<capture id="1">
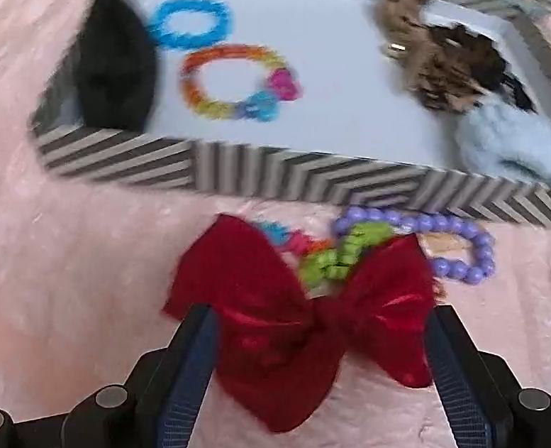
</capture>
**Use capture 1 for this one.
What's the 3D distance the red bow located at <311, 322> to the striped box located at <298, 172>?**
66 mm

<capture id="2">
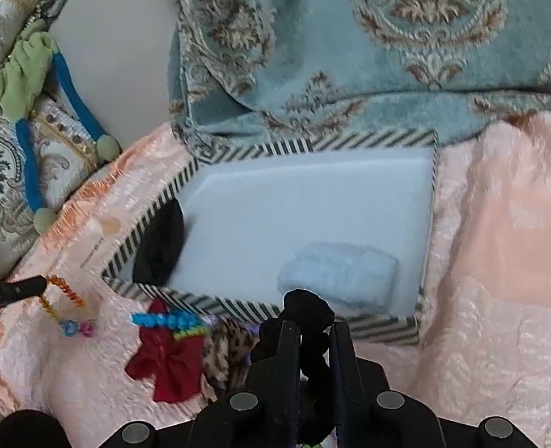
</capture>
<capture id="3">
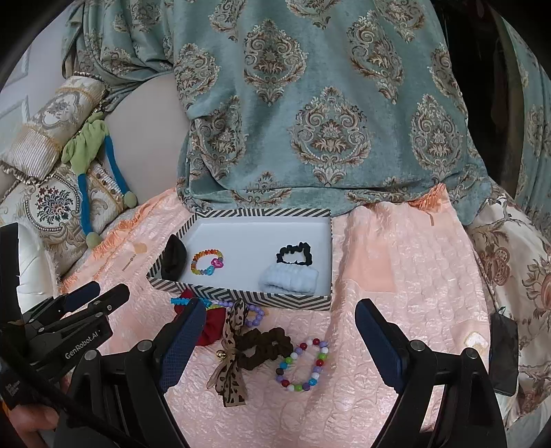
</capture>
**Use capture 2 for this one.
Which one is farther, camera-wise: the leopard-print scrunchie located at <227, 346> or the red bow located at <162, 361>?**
The red bow

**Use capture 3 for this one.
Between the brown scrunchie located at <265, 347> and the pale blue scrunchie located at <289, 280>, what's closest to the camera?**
The brown scrunchie

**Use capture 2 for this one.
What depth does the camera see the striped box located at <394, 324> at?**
198 mm

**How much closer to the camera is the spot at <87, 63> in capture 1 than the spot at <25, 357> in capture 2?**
157 mm

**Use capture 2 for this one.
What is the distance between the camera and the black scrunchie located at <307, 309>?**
125 mm

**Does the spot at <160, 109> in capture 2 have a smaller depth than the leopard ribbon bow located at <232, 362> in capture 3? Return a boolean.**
False

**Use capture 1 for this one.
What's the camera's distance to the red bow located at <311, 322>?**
159 mm

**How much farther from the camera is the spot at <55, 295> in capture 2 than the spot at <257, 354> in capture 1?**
297 mm

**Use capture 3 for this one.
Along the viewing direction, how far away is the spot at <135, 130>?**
607 mm

